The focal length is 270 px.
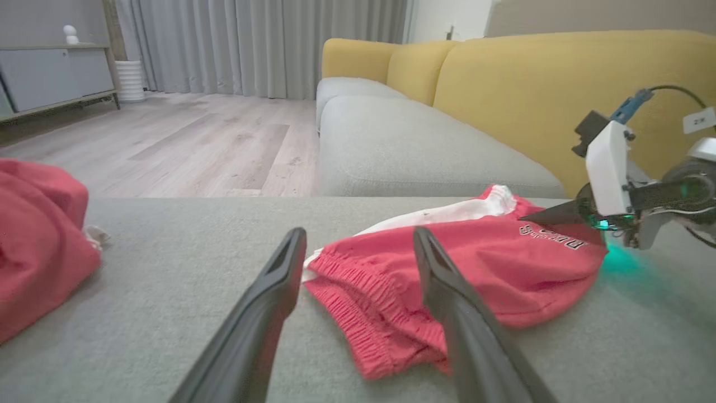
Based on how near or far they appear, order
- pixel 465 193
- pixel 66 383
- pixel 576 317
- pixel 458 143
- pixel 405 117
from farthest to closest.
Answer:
pixel 405 117 → pixel 458 143 → pixel 465 193 → pixel 576 317 → pixel 66 383

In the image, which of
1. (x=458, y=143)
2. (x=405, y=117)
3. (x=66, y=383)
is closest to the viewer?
(x=66, y=383)

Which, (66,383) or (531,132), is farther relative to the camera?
(531,132)

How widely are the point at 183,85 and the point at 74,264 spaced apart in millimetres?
3819

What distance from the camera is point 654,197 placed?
0.691 ft

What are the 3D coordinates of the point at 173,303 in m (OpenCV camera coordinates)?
(-0.134, 0.064, 0.194)

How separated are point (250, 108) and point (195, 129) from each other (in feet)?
2.814

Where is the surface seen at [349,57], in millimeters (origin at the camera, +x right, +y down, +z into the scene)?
(-83, -1412, 2450)

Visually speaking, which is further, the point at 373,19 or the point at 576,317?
the point at 373,19

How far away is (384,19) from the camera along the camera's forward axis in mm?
3088

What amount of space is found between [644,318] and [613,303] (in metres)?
0.023

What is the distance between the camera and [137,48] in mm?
2816

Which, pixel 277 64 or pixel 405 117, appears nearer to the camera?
pixel 405 117

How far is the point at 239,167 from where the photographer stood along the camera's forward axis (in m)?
1.370

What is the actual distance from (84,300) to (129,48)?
11.596 feet

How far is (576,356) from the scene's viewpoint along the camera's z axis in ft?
0.584

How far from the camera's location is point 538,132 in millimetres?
762

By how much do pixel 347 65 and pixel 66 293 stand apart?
106.37 inches

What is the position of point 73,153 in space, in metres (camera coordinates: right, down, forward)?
(-1.480, -0.316, 1.349)

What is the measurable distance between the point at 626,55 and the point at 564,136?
0.199m

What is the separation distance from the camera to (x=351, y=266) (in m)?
0.190

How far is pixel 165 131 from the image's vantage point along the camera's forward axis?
5.869 feet

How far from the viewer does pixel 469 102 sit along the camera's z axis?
3.729 feet
